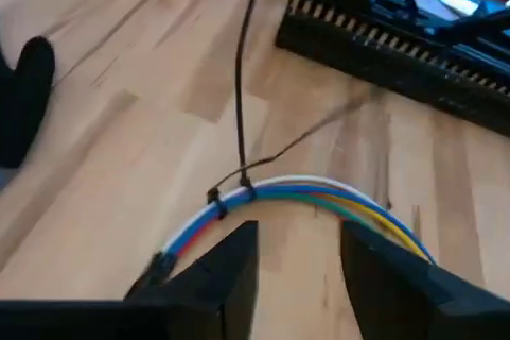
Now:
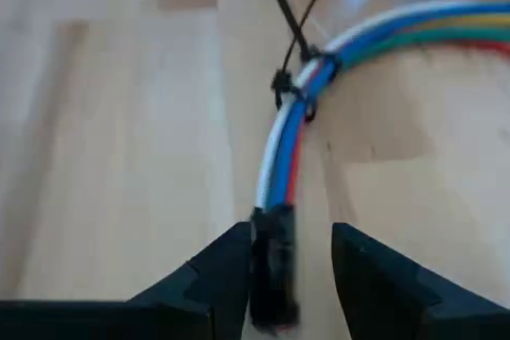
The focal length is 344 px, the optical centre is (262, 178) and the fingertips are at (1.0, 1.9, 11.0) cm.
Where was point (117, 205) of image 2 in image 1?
[94, 218]
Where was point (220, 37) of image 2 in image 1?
[204, 144]
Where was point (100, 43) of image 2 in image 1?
[136, 115]
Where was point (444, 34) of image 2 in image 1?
[336, 208]
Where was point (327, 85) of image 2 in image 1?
[242, 204]
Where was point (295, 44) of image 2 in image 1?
[238, 173]
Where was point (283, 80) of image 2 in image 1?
[214, 195]
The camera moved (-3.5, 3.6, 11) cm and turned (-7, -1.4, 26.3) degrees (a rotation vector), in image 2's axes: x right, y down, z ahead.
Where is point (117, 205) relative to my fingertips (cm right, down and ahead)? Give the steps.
Same point in image 1: (94, 218)
Lens distortion: small
Corrected for the turn = (94, 218) rotated by (7, 1.4, -26.3) degrees = (132, 243)
Parallax in y = 243 - 205 = 38 px
Pixels from centre = 243 - 178 = 65 px
Depth = (focal length * move down - pixels from centre * move ahead) / parallax = (344 * 3.6 - 65 * 11) / 38 = (1238.4 - 715) / 38 = 523.4 / 38 = 13.8 cm
Right of the camera = (x - centre x) * depth / focal length = (117 - 262) * 13.8 / 344 = -5.8 cm
Down from the camera = (y - centre y) * depth / focal length = (205 - 178) * 13.8 / 344 = 1.1 cm
From the fingertips = (right, down, depth) - fingertips = (-5.8, 1.1, 13.8) - (1.0, 1.9, 11.0) = (-6.8, -0.8, 2.8) cm
Would closing now pinch that exact spot? no
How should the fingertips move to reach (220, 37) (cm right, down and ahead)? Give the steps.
Same point in image 1: (204, 144)
Lens distortion: small
Corrected for the turn = (204, 144) rotated by (7, 1.4, -26.3) degrees = (193, 130)
Parallax in y = 130 - 37 = 93 px
Pixels from centre = 130 - 178 = -48 px
Depth = (focal length * move down - pixels from centre * move ahead) / parallax = (344 * 3.6 - (-48) * 11) / 93 = (1238.4 - (-528)) / 93 = 1766.4 / 93 = 19.0 cm
Right of the camera = (x - centre x) * depth / focal length = (220 - 262) * 19.0 / 344 = -2.3 cm
Down from the camera = (y - centre y) * depth / focal length = (37 - 178) * 19.0 / 344 = -7.8 cm
From the fingertips = (right, down, depth) - fingertips = (-2.3, -7.8, 19.0) - (1.0, 1.9, 11.0) = (-3.3, -9.7, 8.0) cm
Would closing now pinch that exact spot? no
